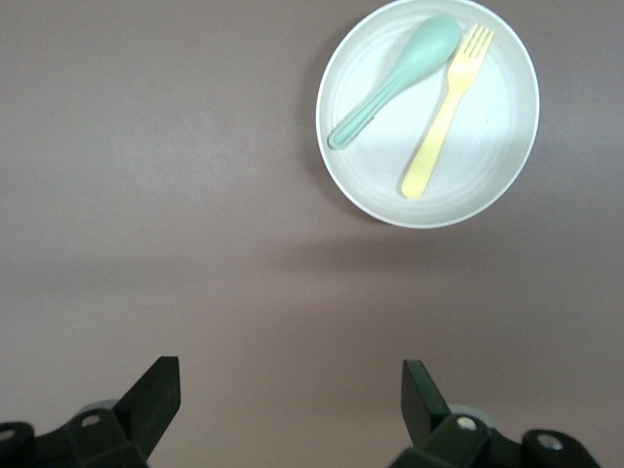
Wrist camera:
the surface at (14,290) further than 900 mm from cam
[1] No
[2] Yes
[1] No

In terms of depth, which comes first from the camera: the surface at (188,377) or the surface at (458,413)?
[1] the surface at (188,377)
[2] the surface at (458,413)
[2] the surface at (458,413)

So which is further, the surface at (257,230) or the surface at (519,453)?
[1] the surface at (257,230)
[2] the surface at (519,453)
[1] the surface at (257,230)

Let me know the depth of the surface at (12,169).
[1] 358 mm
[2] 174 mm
[1] 358 mm

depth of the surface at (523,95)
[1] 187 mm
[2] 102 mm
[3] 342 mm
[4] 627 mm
[3] 342 mm

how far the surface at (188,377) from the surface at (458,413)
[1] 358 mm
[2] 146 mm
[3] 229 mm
[1] 358 mm

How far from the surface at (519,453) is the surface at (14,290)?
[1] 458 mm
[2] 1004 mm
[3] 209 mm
[1] 458 mm

